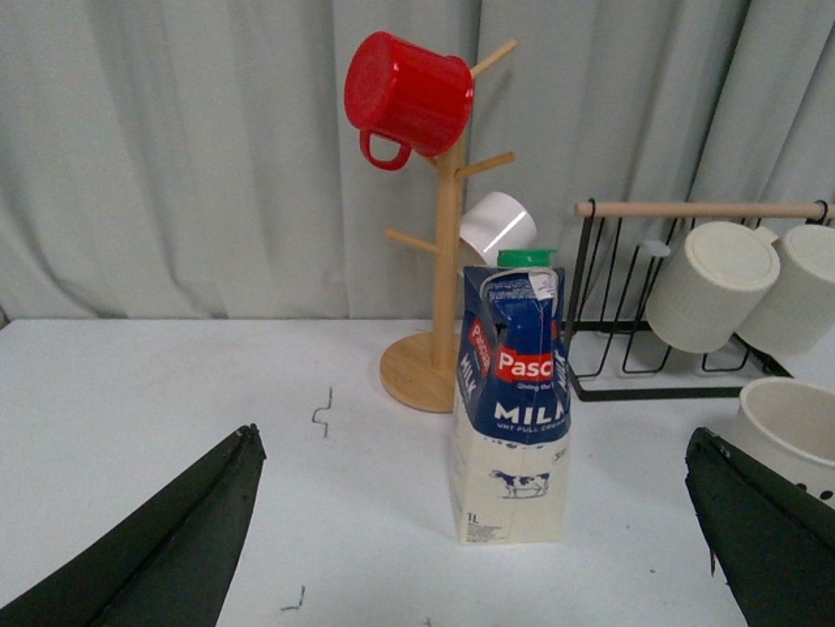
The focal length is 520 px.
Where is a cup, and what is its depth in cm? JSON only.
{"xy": [723, 268], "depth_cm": 41.8}
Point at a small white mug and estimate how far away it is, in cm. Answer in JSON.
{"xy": [497, 225], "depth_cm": 47.0}
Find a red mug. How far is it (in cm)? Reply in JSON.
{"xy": [407, 92], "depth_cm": 34.2}
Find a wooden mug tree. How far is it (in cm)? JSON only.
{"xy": [419, 365], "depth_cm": 53.0}
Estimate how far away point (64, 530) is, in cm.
37.4
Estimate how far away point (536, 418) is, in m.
0.286
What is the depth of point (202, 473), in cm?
8.3
